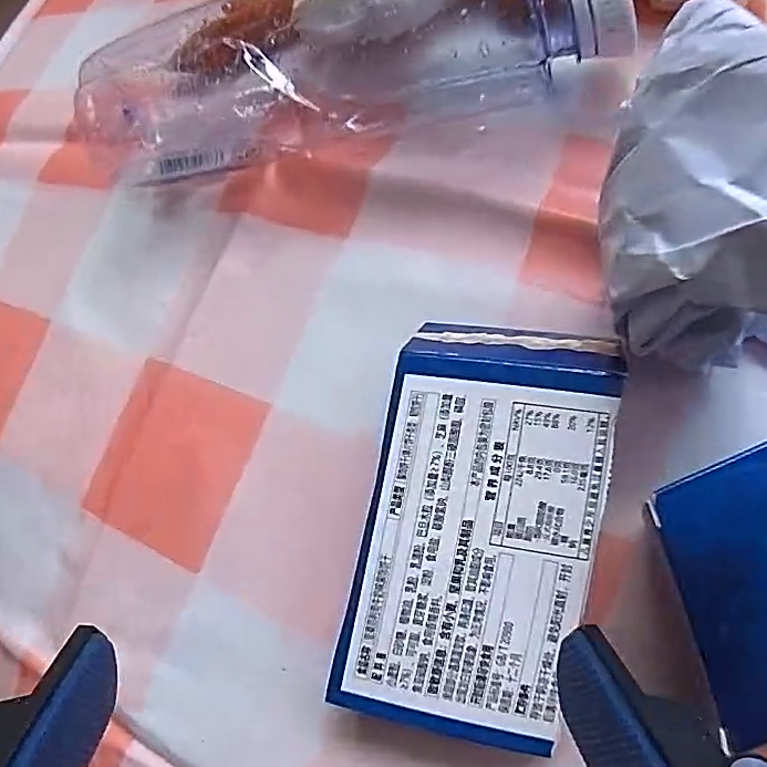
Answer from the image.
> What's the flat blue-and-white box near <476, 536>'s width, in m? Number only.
0.055
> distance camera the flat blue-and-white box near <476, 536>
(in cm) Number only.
15.6
